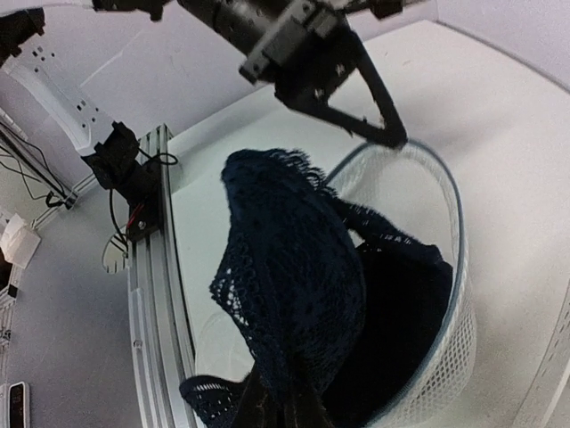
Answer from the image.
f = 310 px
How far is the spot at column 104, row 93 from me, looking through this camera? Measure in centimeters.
54.1
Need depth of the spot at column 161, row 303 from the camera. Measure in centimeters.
37.7
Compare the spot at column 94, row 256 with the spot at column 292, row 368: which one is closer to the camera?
spot at column 292, row 368
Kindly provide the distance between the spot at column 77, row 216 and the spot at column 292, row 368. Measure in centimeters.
70.4
